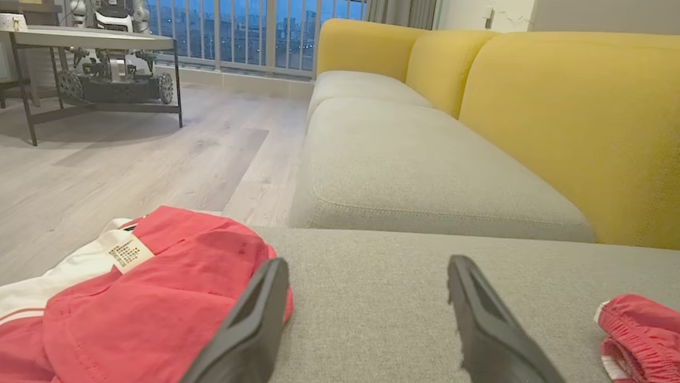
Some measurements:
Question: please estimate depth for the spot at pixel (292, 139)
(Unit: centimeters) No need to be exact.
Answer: Looks like 219 cm.

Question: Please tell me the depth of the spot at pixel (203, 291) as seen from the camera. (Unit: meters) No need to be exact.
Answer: Somewhere near 0.30 m.

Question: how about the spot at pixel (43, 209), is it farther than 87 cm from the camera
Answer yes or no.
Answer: yes

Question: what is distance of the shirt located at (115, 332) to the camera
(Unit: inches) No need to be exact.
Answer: Roughly 10 in.

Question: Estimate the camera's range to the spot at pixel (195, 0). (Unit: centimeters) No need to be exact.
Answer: Approximately 339 cm.

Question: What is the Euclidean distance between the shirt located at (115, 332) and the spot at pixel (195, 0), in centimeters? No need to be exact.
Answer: ~369 cm

